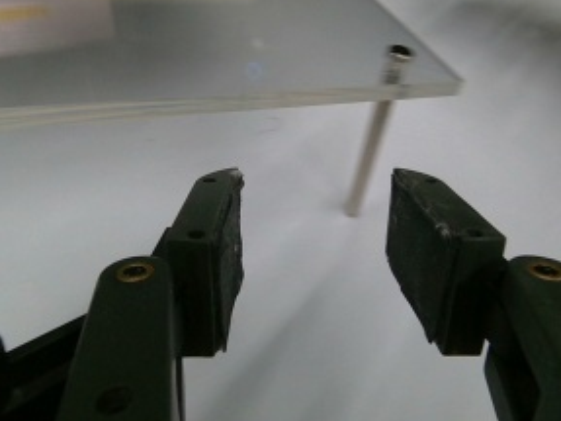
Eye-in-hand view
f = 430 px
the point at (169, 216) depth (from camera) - 16 cm.
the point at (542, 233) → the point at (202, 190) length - 17 cm.
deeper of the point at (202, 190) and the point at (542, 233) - The point at (542, 233).
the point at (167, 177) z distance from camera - 17 cm.
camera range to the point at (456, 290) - 8 cm.
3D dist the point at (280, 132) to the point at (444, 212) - 12 cm.
